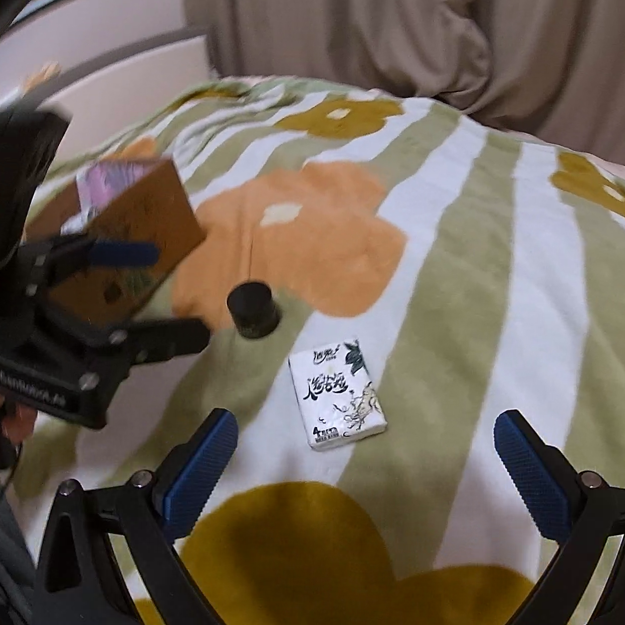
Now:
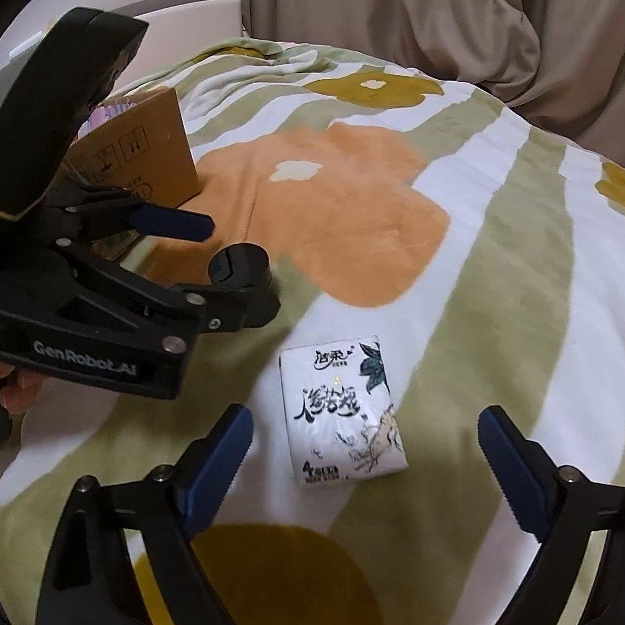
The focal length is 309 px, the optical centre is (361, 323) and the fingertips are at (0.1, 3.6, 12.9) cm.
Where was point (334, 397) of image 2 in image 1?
[329, 381]
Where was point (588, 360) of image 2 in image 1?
[530, 333]
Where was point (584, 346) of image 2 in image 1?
[524, 322]
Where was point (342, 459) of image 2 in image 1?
[339, 422]
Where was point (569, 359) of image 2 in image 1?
[512, 334]
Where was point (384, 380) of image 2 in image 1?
[363, 366]
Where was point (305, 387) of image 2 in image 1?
[309, 377]
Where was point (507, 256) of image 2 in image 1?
[455, 261]
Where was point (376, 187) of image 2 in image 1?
[348, 220]
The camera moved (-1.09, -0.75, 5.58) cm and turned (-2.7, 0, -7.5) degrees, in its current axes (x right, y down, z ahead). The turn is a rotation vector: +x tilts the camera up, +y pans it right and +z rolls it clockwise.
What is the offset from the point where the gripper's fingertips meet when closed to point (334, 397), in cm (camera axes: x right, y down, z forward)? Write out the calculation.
In image 1: (329, 381)
Lens distortion: small
With the camera's turn undone = (329, 381) rotated by (2.7, 0, 7.5) degrees = (323, 361)
Shift in y = 361 - 397 = -36 px
Pixels from centre = 361 - 323 = 38 px
Depth = (focal length * move down - pixels from centre * move ahead) / shift = (309 * (-0.75) - 38 * 5.58) / (-36) = (-231.75 - 212.04) / (-36) = -443.79 / (-36) = 12.3 cm
Right of the camera = (x - centre x) * depth / focal length = (334 - 361) * 12.3 / 309 = -1.1 cm
Down from the camera = (y - centre y) * depth / focal length = (397 - 323) * 12.3 / 309 = 2.9 cm
Offset = (right, down, depth) - fingertips = (-1.1, 2.9, 12.3) - (0.1, 3.6, 12.9) = (-1.2, -0.7, -0.6) cm
Would closing now pinch that exact spot? yes
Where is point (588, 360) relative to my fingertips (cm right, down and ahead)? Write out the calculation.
In image 1: (530, 333)
Lens distortion: too large to triangulate
Depth: about 13.7 cm
Right of the camera: about 12.7 cm
Down from the camera: about 2.0 cm
Offset = (right, down, depth) - fingertips = (12.7, 2.0, 13.7) - (0.1, 3.6, 12.9) = (12.6, -1.6, 0.8) cm
Would closing now pinch that exact spot? no
